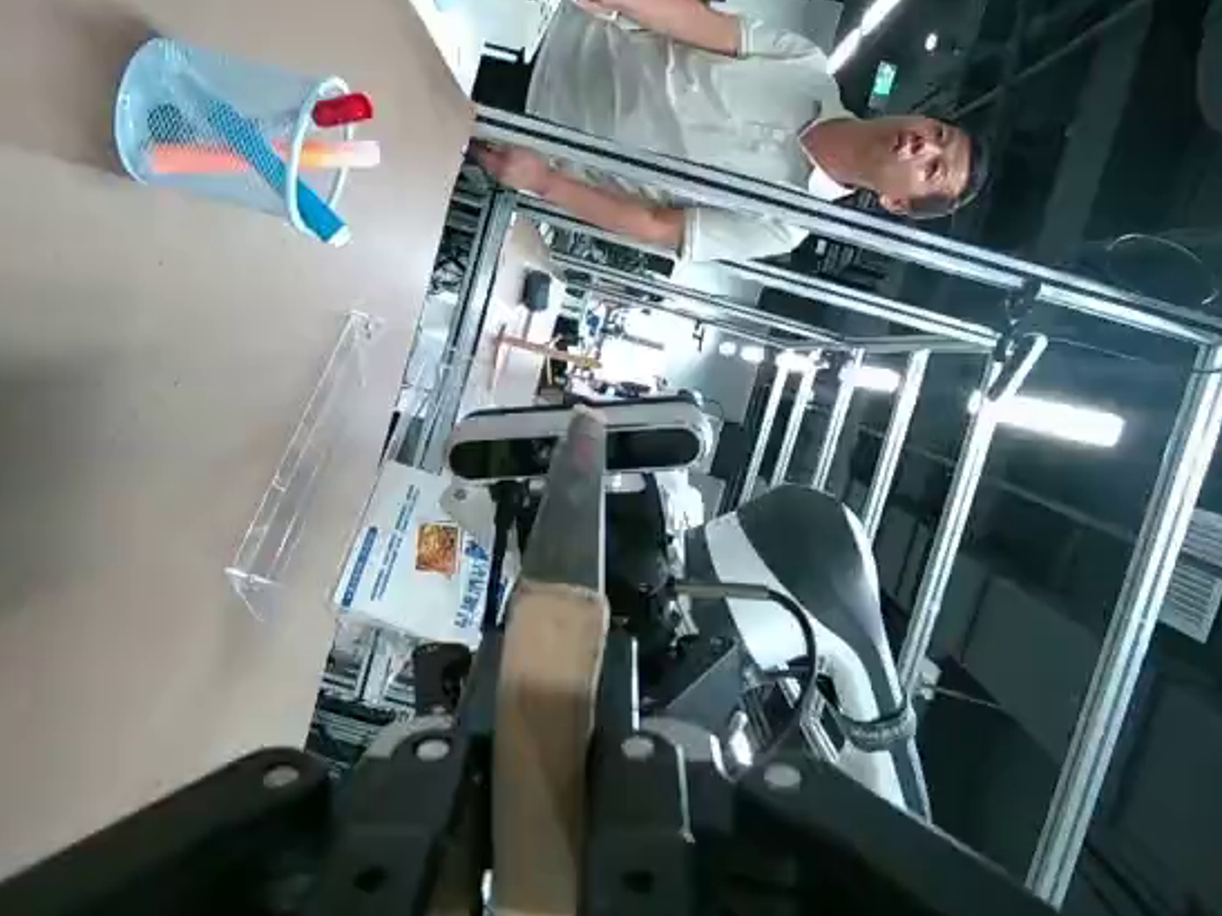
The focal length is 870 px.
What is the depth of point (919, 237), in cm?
121.7
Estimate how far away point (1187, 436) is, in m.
1.232
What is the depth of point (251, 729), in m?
1.016
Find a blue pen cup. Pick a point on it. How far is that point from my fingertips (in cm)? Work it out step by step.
Where the fingertips would meet: at (561, 680), depth: about 15.6 cm
Blue pen cup: at (213, 123), depth: about 47.2 cm
Ahead = object depth - fingertip depth = 47.2 - 15.6 = 31.6 cm
Right of the fingertips: about -20.8 cm
Down from the fingertips: about -20.1 cm
Straight-line distance = sqrt(ahead^2 + right^2 + down^2) = sqrt(31.6^2 + (-20.8)^2 + (-20.1)^2) = 42.8 cm
